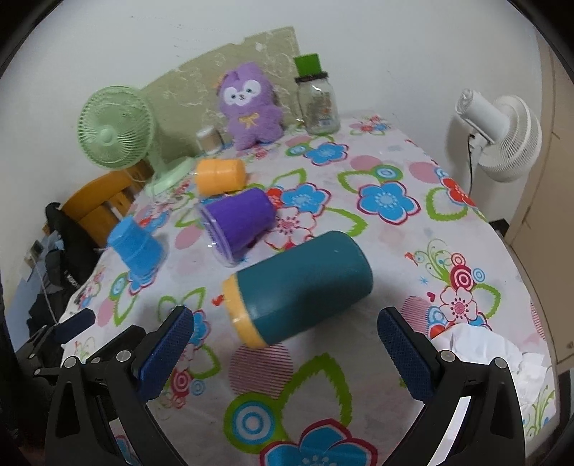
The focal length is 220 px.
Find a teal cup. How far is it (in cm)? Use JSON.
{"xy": [301, 287], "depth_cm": 14.9}
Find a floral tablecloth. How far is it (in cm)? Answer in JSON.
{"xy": [387, 200], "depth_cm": 25.3}
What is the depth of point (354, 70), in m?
0.42
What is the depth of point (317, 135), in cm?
44.2
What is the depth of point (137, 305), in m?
0.25
